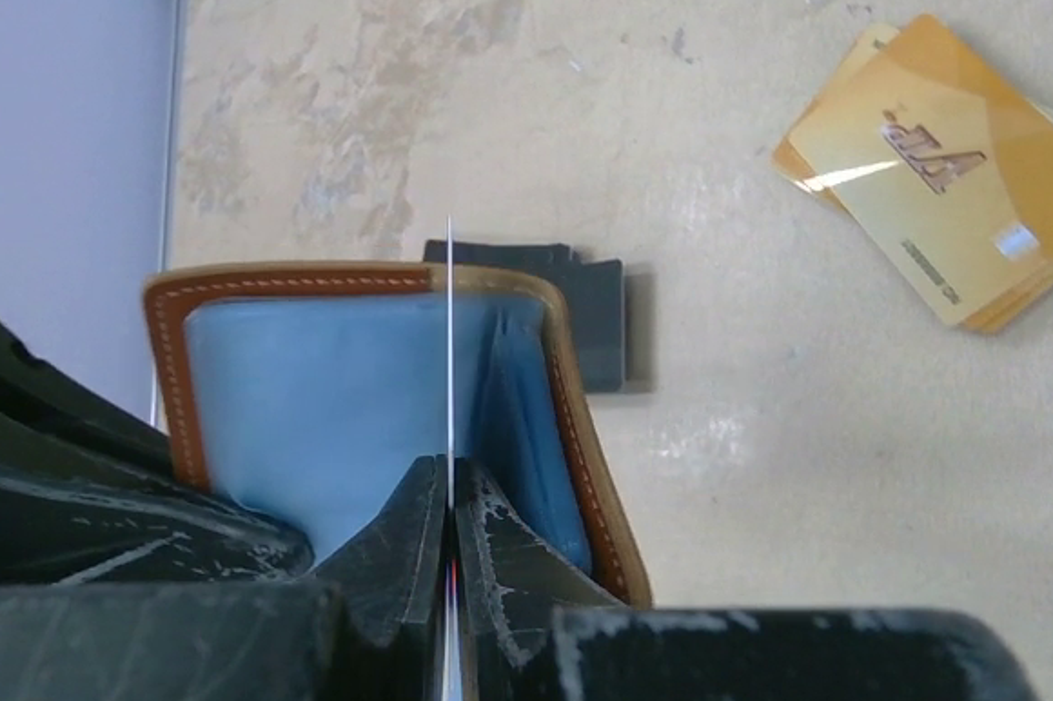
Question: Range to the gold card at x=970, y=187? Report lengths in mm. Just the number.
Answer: 230

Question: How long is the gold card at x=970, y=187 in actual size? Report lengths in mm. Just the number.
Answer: 84

